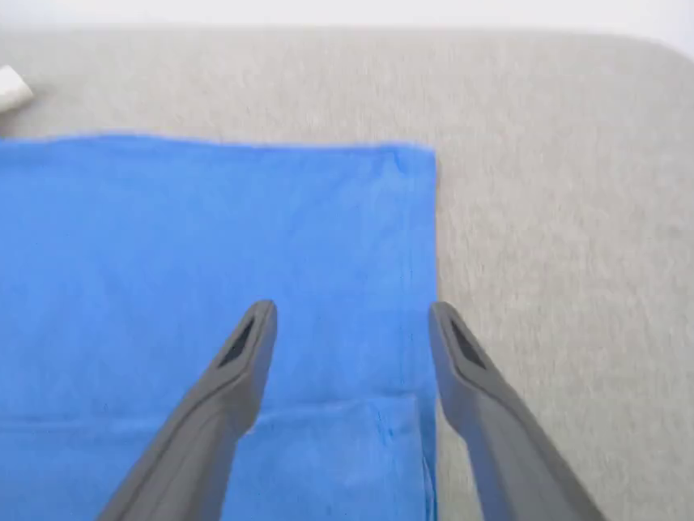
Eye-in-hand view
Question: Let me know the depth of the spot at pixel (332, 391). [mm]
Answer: 188 mm.

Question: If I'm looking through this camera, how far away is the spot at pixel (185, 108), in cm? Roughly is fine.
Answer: Maybe 31 cm.

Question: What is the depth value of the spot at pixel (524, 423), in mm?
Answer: Maybe 70 mm.

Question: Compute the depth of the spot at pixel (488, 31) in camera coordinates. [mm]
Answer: Roughly 385 mm from the viewpoint.

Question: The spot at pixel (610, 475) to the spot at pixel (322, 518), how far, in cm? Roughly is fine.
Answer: Around 14 cm.

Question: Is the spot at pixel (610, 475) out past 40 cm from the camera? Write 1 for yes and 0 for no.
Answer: 0

